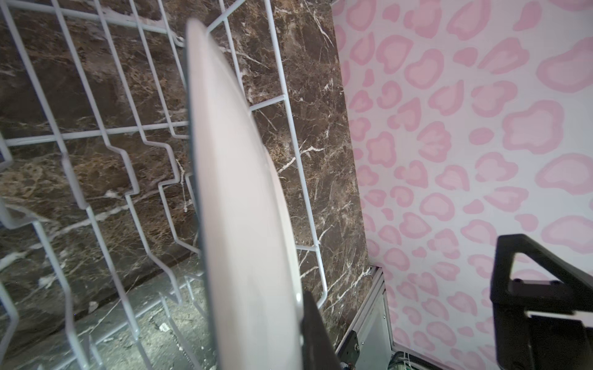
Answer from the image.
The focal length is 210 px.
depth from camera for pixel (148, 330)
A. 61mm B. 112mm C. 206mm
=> C
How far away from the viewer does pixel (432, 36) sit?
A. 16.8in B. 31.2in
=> A
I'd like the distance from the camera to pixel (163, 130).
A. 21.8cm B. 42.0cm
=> A
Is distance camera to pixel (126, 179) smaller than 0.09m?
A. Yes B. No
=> B
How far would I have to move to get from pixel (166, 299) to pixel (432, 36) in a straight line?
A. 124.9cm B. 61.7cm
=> B
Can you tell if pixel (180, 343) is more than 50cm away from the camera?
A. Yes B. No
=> B
